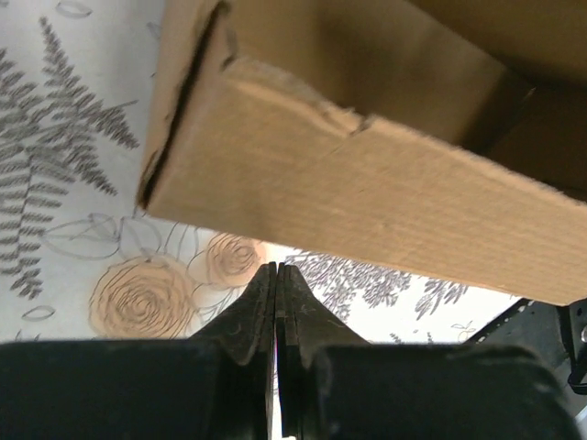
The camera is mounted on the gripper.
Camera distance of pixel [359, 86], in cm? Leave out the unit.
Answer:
17.3
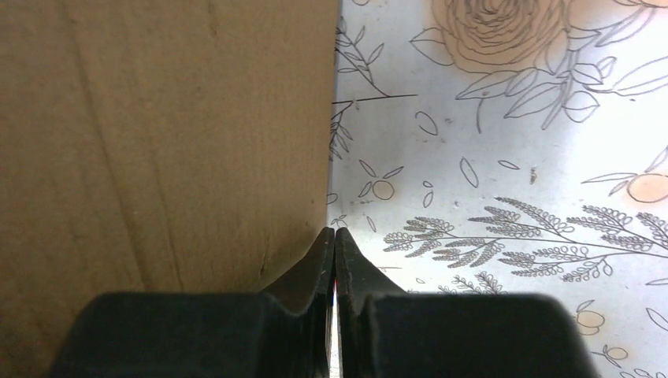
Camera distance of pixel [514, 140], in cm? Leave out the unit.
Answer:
11.8
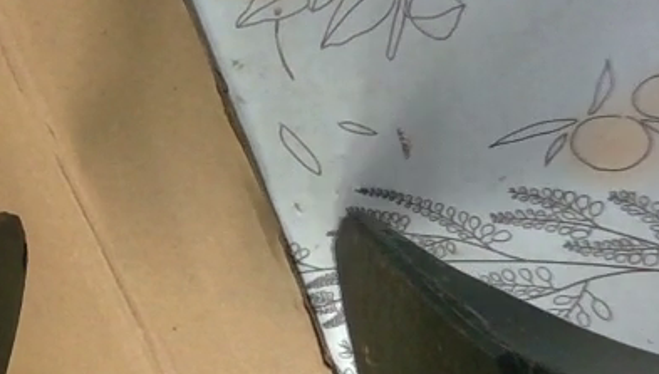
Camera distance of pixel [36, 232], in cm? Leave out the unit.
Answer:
19.1
